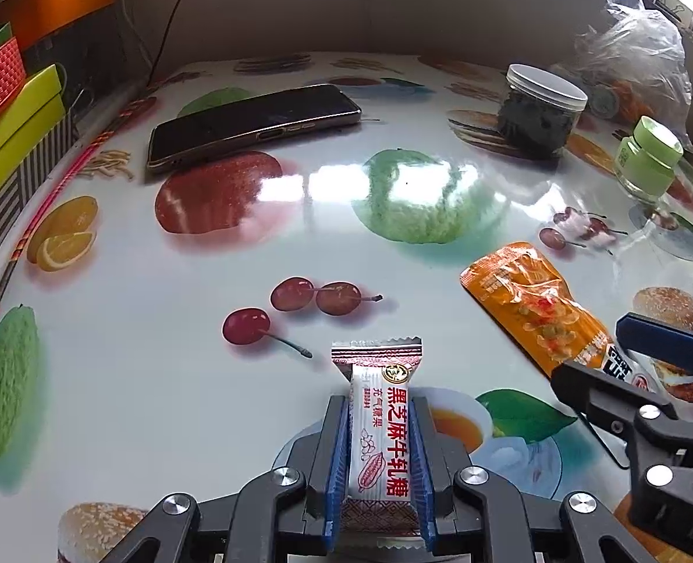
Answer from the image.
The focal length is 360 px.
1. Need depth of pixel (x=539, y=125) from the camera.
238 mm.
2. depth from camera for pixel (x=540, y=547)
53 mm.
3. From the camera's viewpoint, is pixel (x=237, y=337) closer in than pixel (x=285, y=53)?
Yes.
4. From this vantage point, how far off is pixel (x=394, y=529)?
87 mm.
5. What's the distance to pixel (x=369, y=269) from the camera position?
168 mm.
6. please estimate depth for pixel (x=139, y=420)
120 mm.
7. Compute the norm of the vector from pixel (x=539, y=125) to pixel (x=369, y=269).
199 mm.
